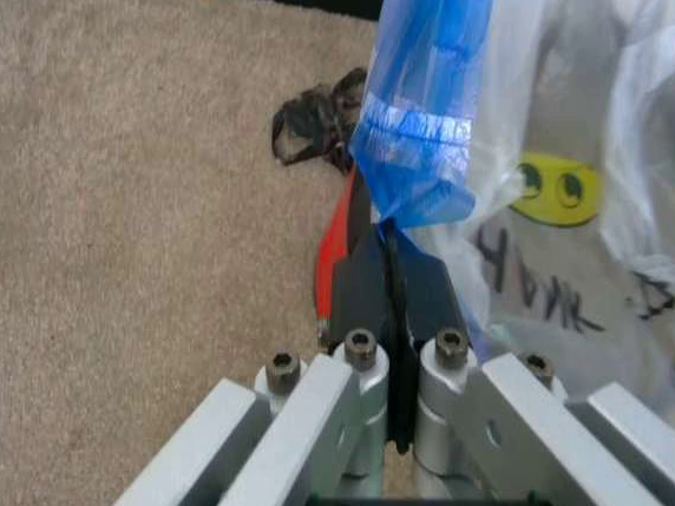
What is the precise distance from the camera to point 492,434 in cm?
7.5

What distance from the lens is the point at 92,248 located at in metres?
0.382

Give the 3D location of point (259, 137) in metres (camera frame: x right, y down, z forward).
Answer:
(-0.093, -0.104, 0.459)

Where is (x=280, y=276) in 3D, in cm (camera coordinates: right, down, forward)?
(-6.2, 1.9, 42.6)

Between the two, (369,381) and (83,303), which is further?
(83,303)

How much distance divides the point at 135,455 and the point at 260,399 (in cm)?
33.4

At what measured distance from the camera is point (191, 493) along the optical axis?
0.203 feet

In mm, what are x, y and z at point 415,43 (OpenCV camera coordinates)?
(28, -56, 134)

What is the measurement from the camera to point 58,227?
37.8 cm

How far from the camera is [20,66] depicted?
400mm

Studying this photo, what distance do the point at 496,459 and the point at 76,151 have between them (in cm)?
45.4

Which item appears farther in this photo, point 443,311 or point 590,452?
point 443,311

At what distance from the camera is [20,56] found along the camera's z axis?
1.322 feet

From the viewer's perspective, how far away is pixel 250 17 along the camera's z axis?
49.1 centimetres

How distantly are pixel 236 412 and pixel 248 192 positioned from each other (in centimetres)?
38.2

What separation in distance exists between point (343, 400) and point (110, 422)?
1.162 feet

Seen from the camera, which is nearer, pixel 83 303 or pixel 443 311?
pixel 443 311

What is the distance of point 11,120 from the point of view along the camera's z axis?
0.387 meters

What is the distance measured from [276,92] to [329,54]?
0.296 ft

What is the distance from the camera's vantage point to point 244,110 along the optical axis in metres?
0.461

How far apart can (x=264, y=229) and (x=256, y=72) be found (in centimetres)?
15.6

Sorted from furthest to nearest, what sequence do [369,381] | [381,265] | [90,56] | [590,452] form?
[90,56] > [381,265] > [369,381] > [590,452]

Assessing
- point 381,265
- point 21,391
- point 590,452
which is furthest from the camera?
point 21,391
